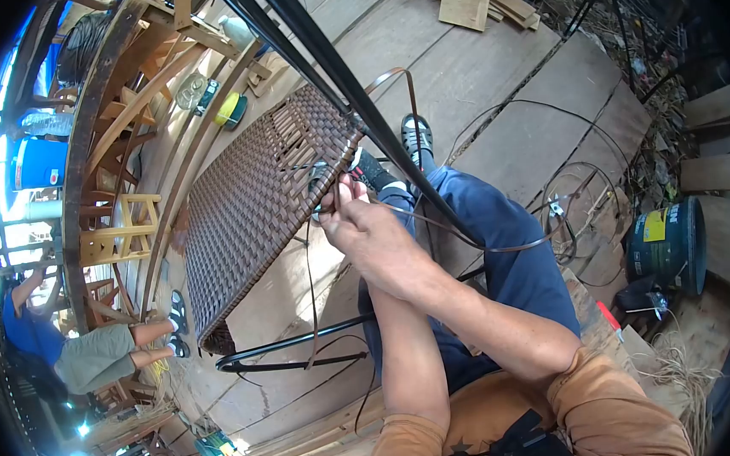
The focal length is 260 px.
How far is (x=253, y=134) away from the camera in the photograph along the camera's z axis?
0.422 metres

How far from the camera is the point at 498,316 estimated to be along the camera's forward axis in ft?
0.672

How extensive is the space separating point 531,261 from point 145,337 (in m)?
1.673

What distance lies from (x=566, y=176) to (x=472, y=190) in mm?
436

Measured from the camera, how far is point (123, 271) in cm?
160.2

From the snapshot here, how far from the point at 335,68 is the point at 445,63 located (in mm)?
812

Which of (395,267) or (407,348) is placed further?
(407,348)

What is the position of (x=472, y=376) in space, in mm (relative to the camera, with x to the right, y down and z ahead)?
(184, 251, 365)

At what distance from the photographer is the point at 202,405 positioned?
4.435ft

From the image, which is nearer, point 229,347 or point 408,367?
point 408,367

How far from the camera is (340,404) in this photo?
0.951m

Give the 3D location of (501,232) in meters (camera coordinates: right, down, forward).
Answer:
(0.229, 0.006, 0.397)

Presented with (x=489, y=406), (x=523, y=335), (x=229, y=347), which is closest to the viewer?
(x=523, y=335)

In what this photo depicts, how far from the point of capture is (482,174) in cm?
71.1

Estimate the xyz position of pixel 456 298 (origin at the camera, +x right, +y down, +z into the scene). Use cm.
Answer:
(7.7, 5.8, 20.3)

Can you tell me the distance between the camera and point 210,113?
2.651 ft

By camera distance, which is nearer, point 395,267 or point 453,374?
point 395,267

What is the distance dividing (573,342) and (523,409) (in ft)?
0.376

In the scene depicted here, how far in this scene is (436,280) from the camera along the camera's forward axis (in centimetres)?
20.8

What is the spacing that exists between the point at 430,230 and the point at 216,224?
1.920 ft

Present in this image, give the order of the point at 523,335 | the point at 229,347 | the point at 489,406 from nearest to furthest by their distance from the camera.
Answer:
the point at 523,335
the point at 489,406
the point at 229,347

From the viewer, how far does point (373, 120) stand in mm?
161

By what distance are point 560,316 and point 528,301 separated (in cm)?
6.5
